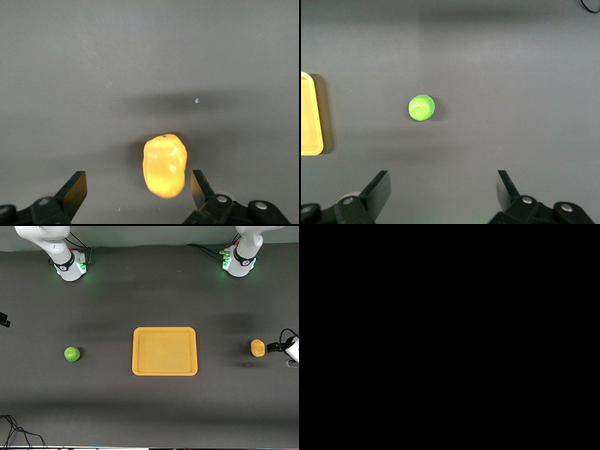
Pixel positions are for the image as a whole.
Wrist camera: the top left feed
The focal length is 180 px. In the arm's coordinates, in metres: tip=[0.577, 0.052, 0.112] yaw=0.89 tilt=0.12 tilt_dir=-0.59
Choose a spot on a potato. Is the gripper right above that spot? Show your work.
Potato: at (165, 164)
Where the gripper would land: (143, 139)
Error right in the image ≈ 0.029 m
Error up in the image ≈ -0.018 m
Image right, in the arm's axes = (cos(yaw), sin(yaw)) = (cos(0.89), sin(0.89)) = (0.629, 0.777)
Image up, in the arm's axes = (-sin(yaw), cos(yaw)) = (-0.777, 0.629)
Move = error right × image right + error up × image up = 0.029 × (0.629, 0.777) + (-0.018) × (-0.777, 0.629) = (0.032, 0.011) m
Target = tip + move = (0.577, 0.052) + (0.032, 0.011) = (0.609, 0.063) m
Length of the move = √(0.032² + 0.011²) = 0.034 m
Lined up (within 0.02 m)? 0.034 ≥ 0.02, so no
